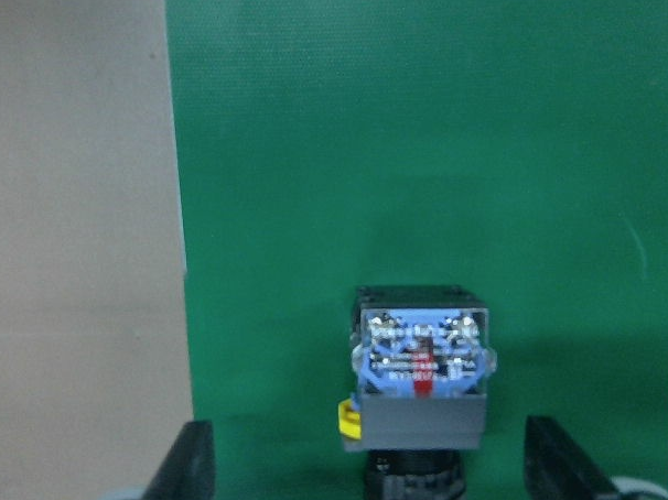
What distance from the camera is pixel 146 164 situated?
221 millimetres

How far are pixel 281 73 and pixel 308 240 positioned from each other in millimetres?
52

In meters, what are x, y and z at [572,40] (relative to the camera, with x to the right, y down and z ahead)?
(0.071, -0.063, 0.151)

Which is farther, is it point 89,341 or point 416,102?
point 89,341

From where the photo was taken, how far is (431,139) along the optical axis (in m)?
0.157

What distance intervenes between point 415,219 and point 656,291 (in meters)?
0.081

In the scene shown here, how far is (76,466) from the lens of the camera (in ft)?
0.800

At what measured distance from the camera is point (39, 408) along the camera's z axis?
0.240 metres

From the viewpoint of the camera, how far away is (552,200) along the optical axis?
0.159 metres

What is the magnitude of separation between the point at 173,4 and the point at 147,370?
0.159 metres

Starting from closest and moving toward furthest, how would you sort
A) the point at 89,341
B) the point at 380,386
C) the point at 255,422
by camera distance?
the point at 380,386 < the point at 255,422 < the point at 89,341

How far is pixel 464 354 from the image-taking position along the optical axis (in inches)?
5.86

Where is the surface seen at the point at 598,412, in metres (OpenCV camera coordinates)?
(0.087, 0.054, 0.169)

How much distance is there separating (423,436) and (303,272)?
0.062 m

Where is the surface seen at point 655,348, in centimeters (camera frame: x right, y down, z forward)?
(10.5, 3.2, 16.6)

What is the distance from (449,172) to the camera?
0.519 ft

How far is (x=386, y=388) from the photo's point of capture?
150 millimetres

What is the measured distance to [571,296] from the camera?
6.44 inches

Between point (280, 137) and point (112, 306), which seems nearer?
point (280, 137)

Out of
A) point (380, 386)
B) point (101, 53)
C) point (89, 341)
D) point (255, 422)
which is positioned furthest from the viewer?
point (89, 341)

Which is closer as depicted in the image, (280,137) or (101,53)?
(280,137)

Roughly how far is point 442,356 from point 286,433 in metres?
0.061

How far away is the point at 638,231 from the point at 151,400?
0.211 metres
